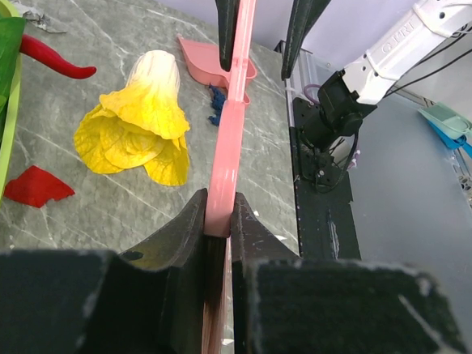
**Question:** Which side of the dark blue scrap seen at (218, 96) is the inner side, facing the red scrap seen at (36, 185), in the image, right or left?
**Answer:** Left.

**Question:** Rotating the image by a half turn, which half holds the red scrap seen at (36, 185), right or left?
**Answer:** Right.

**Question:** Assuming the red scrap seen at (36, 185) and the dark blue scrap seen at (218, 96) were identical in real size, which would cover fewer pixels, the red scrap seen at (36, 185) or the dark blue scrap seen at (218, 96)?
**Answer:** The dark blue scrap.

